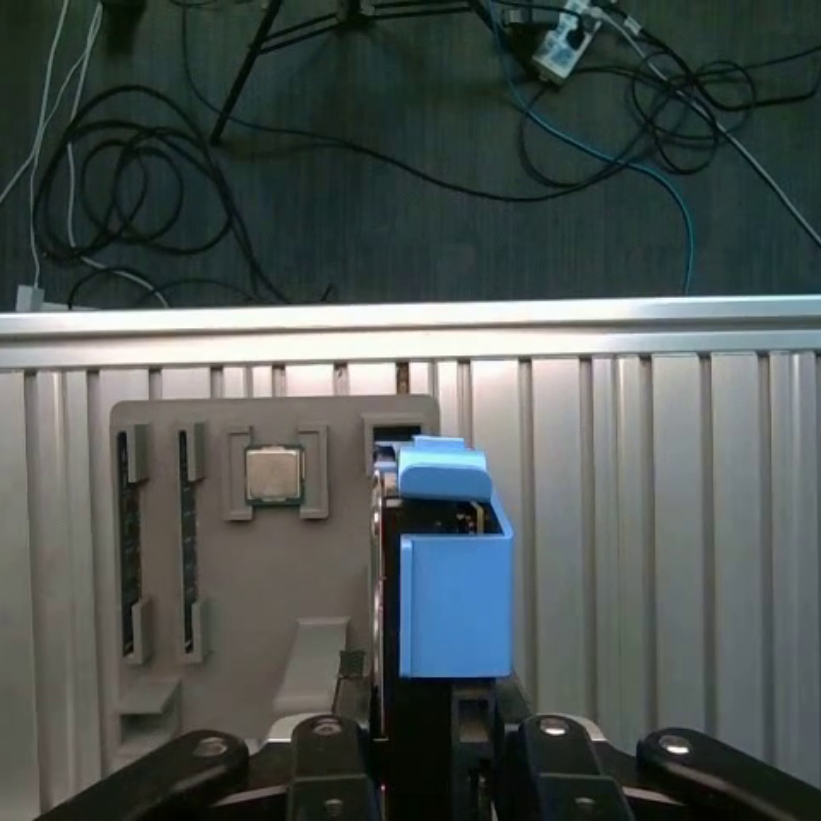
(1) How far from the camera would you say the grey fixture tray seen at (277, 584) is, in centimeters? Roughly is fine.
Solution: I'd say 43 centimeters.
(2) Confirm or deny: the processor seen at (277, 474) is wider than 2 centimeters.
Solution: Yes.
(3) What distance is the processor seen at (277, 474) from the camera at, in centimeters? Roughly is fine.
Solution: 42 centimeters or so.
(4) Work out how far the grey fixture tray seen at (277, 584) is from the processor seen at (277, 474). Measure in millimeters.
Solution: Roughly 72 millimeters in a straight line.
